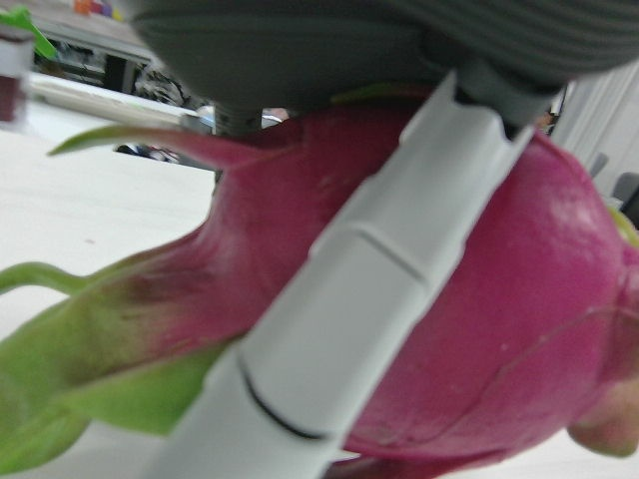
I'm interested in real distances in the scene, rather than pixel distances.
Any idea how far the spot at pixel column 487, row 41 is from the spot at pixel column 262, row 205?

4.9 cm

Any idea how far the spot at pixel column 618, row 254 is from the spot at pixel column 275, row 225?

7.5 cm

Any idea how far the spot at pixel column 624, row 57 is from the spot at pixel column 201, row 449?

8.3 cm

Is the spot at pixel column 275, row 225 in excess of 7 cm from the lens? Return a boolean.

true

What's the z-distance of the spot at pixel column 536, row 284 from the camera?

9.0 cm

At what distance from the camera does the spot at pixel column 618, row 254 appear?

10.1 cm

